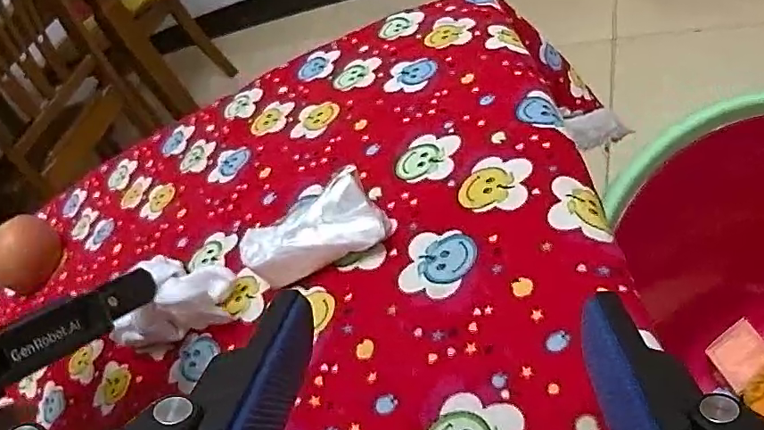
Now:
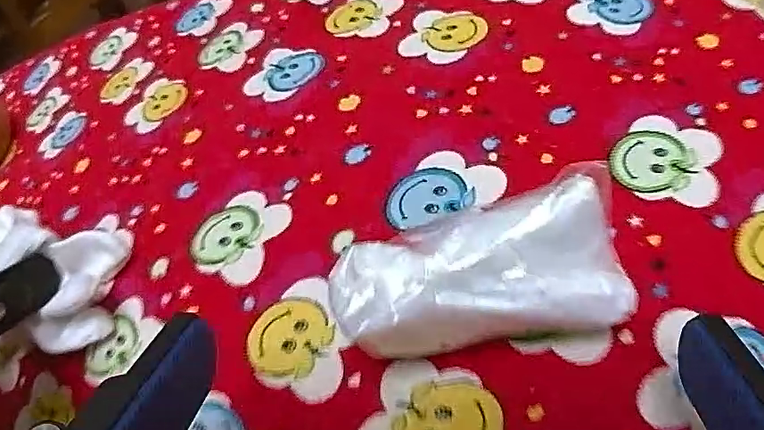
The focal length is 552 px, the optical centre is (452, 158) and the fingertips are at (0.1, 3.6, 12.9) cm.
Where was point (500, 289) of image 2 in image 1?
[312, 233]
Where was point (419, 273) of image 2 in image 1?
[278, 235]
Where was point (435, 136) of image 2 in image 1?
[308, 180]
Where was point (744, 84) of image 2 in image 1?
[483, 99]
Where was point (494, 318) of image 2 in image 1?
[316, 251]
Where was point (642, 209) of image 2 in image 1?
[409, 187]
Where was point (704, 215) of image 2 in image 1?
[443, 182]
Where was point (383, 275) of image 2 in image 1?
[261, 240]
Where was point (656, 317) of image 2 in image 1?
[409, 240]
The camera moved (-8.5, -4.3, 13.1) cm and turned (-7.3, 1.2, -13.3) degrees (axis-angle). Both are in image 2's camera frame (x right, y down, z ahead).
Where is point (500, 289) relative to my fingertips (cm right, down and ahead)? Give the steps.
Same point in image 1: (312, 233)
Lens distortion: small
With the camera's turn undone = (312, 233) rotated by (7.3, -1.2, 13.3) degrees = (295, 128)
Parallax in x = 295 - 500 = -205 px
Pixels from centre = 295 - 452 = -157 px
Depth = (focal length * move right - pixels from centre * move ahead) / parallax = (552 * (-8.5) - (-157) * 13.1) / (-205) = (-4692 - (-2056.7)) / (-205) = -2635.3 / (-205) = 12.9 cm
Right of the camera = (x - centre x) * depth / focal length = (500 - 452) * 12.9 / 552 = 1.1 cm
Down from the camera = (y - centre y) * depth / focal length = (289 - 158) * 12.9 / 552 = 3.1 cm
From the fingertips = (right, down, depth) - fingertips = (1.1, 3.1, 12.9) - (0.1, 3.6, 12.9) = (1.0, -0.5, 0.0) cm
Would the fingertips close on that exact spot? yes
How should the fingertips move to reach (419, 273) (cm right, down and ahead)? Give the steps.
Same point in image 1: (278, 235)
Lens distortion: too large to triangulate
Depth ≈ 12.3 cm
Right of the camera = (x - centre x) * depth / focal length = (419 - 452) * 12.3 / 552 = -0.7 cm
Down from the camera = (y - centre y) * depth / focal length = (273 - 158) * 12.3 / 552 = 2.6 cm
From the fingertips = (right, down, depth) - fingertips = (-0.7, 2.6, 12.3) - (0.1, 3.6, 12.9) = (-0.8, -1.0, -0.6) cm
Would the fingertips close on that exact spot? maybe
